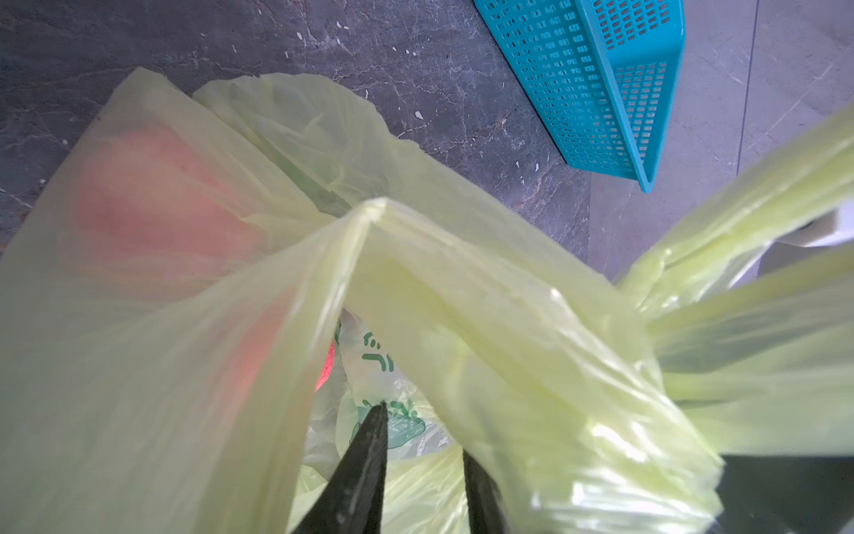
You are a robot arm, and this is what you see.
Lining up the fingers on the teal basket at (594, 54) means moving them 0.15 meters to the right and 0.12 meters up.
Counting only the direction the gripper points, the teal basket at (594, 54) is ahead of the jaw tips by 0.25 meters.
